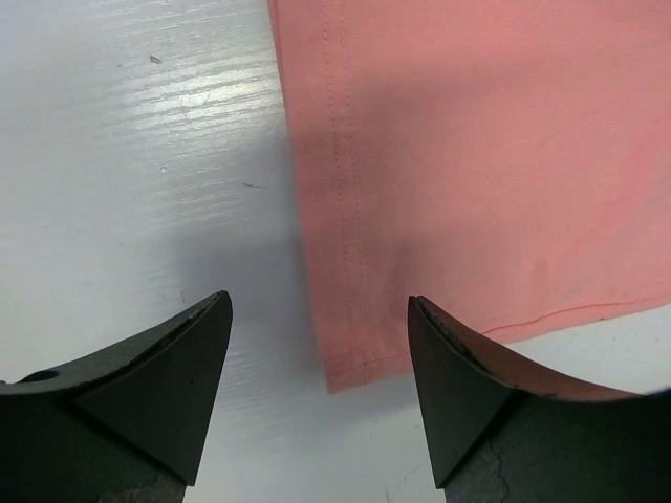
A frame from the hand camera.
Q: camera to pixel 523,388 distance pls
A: 6.7 centimetres or so.
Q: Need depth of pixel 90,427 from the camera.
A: I'd estimate 6.6 centimetres.
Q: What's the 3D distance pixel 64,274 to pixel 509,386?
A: It comes to 16.7 centimetres.
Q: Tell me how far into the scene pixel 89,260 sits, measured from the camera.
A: 16.3 centimetres or so.
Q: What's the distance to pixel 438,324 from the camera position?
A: Its depth is about 11.3 centimetres.
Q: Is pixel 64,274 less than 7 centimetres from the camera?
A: no
